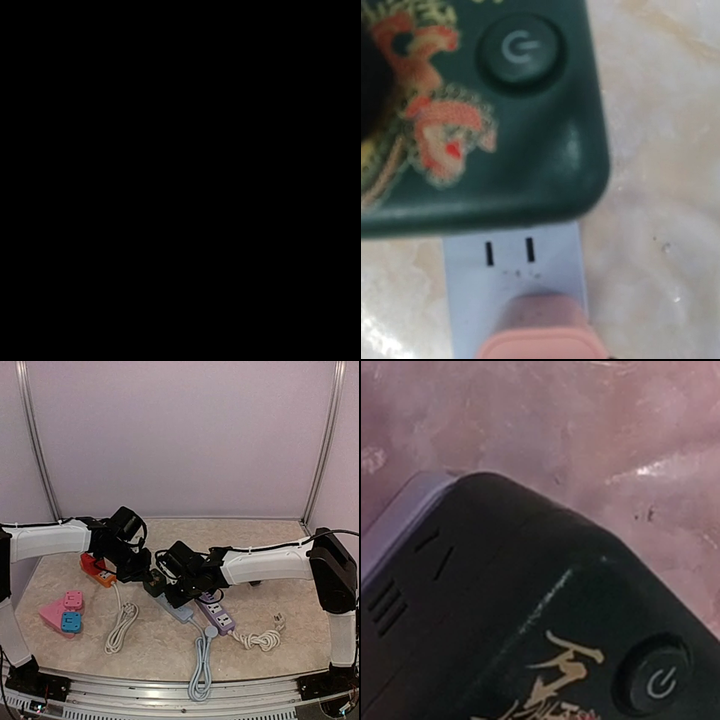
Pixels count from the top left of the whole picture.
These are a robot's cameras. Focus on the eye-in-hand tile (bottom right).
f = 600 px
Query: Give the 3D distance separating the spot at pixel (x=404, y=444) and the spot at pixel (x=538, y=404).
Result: 4.1 centimeters
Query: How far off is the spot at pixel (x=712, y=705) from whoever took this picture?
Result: 10.3 centimeters
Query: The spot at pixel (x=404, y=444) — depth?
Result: 15.6 centimeters
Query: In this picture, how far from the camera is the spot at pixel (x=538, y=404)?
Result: 17.0 centimeters
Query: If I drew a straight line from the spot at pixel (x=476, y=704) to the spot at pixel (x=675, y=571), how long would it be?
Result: 13.7 centimeters
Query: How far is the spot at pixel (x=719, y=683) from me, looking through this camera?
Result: 10.1 centimeters
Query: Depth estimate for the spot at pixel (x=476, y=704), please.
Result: 8.2 centimeters
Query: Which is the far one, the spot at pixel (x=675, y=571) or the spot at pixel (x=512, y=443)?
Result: The spot at pixel (x=675, y=571)
